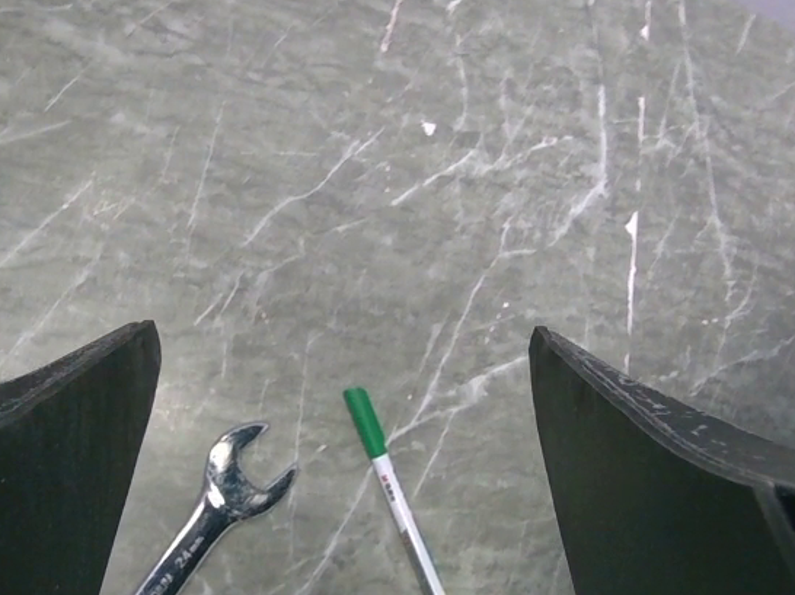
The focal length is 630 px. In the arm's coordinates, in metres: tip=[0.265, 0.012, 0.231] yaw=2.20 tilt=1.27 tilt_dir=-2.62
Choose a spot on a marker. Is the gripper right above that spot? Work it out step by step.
Marker: pixel (356, 394)
Where the gripper would land: (227, 431)
Gap right in the picture ≈ 0.072 m
Gap up in the picture ≈ 0.024 m
Picture right, in the arm's axes = (cos(yaw), sin(yaw)) = (cos(2.20), sin(2.20)) = (-0.589, 0.808)
Picture up, in the arm's axes = (-sin(yaw), cos(yaw)) = (-0.808, -0.589)
Move = gap right × picture right + gap up × picture up = 0.072 × (-0.589, 0.808) + 0.024 × (-0.808, -0.589) = (-0.062, 0.044) m
Target = tip + move = (0.265, 0.012) + (-0.062, 0.044) = (0.203, 0.056) m
Length of the move = √((-0.062)² + 0.044²) = 0.076 m
Lined up (within 0.02 m)? 0.076 ≥ 0.02, so no
